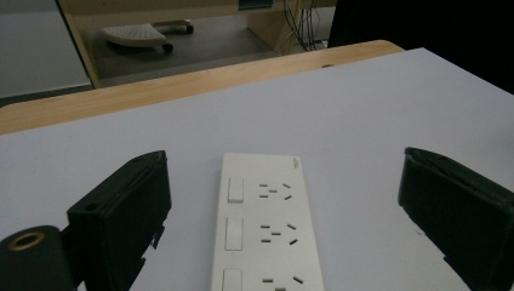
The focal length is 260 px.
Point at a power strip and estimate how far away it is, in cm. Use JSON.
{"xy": [267, 260], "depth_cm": 20.6}
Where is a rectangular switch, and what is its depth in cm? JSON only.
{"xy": [234, 221], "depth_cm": 22.6}
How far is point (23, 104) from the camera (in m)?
0.367
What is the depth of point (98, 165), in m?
0.283
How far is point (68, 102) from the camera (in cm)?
38.1
